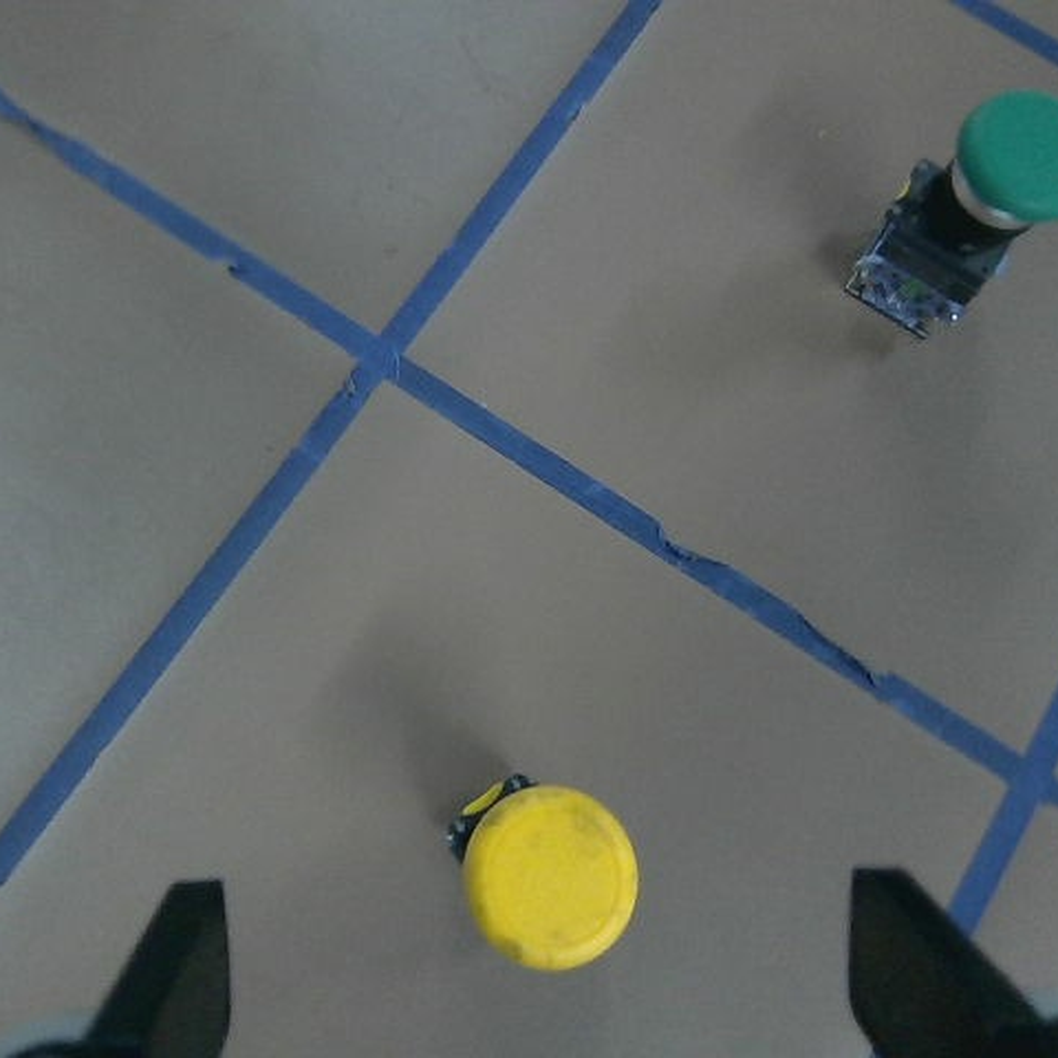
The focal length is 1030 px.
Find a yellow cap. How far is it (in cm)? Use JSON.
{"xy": [552, 865], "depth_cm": 23.7}
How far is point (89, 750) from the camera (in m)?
0.30
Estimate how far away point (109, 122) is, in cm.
35.2
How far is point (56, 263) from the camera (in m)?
0.34
